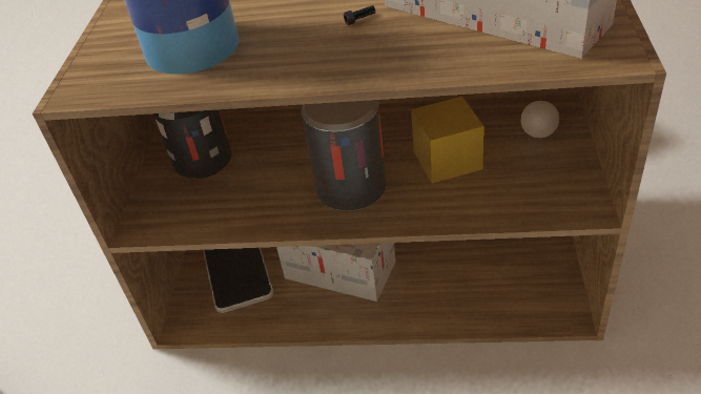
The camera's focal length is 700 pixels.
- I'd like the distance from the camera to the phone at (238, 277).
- 88.3 centimetres
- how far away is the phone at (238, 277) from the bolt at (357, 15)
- 38.6 centimetres
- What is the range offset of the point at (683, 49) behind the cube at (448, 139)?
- 46.9 centimetres
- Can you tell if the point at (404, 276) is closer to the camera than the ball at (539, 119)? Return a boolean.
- false
